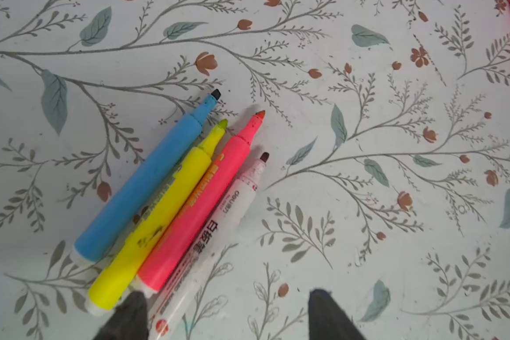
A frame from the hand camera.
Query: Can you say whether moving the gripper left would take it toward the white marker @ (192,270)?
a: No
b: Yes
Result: b: Yes
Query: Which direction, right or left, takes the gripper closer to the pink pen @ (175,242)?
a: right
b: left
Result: b: left
